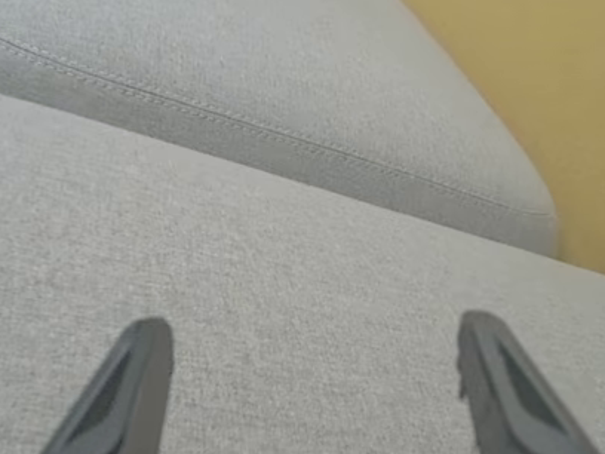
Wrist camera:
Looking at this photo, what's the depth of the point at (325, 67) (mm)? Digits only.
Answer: 605
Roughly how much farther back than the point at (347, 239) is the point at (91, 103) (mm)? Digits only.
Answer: 141
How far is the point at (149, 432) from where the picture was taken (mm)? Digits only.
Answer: 88
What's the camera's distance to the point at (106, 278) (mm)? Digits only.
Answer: 244
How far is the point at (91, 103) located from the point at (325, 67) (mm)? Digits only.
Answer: 204
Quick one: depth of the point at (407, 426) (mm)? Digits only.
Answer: 240
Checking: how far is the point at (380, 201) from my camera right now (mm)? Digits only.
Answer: 574
